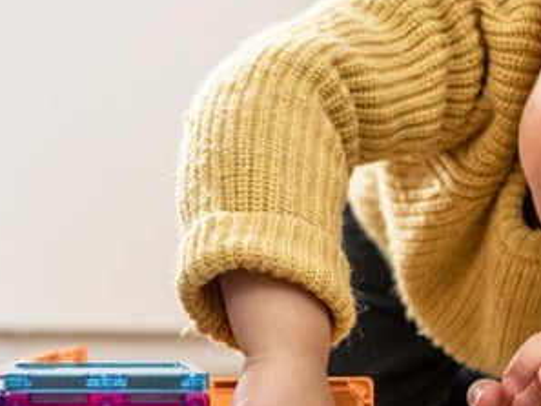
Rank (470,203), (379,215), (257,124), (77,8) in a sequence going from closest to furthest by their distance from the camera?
1. (257,124)
2. (470,203)
3. (379,215)
4. (77,8)

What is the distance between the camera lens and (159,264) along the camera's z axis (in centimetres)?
156

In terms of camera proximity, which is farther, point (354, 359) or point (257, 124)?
point (354, 359)

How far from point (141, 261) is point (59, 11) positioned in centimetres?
25

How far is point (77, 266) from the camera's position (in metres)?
1.54

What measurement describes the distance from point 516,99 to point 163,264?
717 millimetres

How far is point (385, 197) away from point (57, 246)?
57cm

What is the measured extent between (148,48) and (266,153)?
30.3 inches

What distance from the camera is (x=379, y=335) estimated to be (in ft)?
4.17

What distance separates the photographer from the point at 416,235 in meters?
0.99

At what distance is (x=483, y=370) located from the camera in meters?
1.08

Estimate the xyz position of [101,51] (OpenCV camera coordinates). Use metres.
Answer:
(-0.16, -0.14, 1.52)

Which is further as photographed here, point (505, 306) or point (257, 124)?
point (505, 306)

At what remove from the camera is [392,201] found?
3.32 feet

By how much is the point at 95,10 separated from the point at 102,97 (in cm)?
8

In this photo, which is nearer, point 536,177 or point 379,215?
point 536,177

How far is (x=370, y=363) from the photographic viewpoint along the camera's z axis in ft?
4.12

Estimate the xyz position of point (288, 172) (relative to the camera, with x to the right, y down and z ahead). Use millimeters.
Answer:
(9, -15, 782)

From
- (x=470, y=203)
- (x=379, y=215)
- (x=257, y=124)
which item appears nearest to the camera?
(x=257, y=124)

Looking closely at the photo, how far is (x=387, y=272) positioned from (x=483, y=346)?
257 millimetres

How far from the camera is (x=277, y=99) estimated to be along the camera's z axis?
0.82 metres

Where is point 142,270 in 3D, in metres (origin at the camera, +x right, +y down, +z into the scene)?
(-0.12, 0.06, 1.56)

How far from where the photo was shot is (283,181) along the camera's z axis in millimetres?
776
